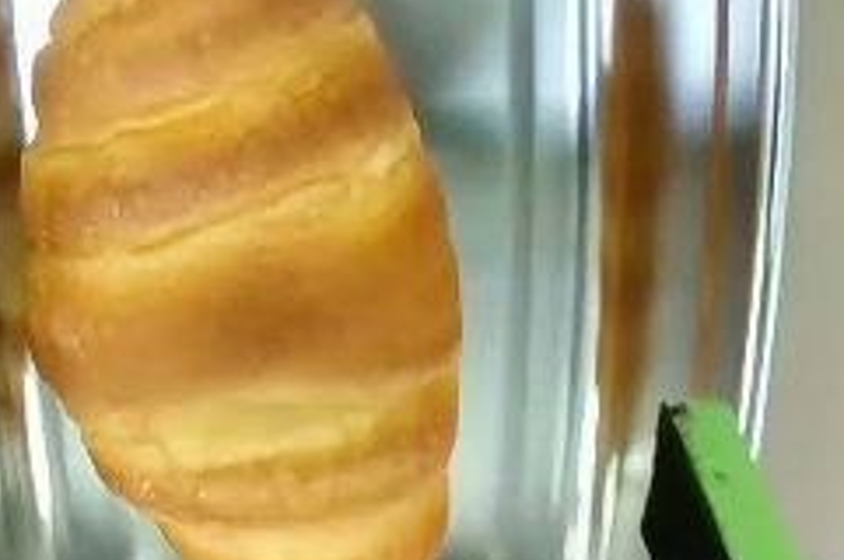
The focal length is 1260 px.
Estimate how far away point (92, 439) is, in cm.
18.5
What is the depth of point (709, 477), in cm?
11.5
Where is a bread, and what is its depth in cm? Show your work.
Location: (239, 218)
Opposite edges: (22, 229), (450, 229)
Size in pixels = 450 - 22 = 428 px
Physical size ≈ 6.3 cm
Depth = focal length * physical size / size in pixels = 1260 * 6.3 / 428 = 18.5 cm
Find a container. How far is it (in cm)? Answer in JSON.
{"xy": [716, 285], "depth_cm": 17.7}
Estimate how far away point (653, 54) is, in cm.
19.5
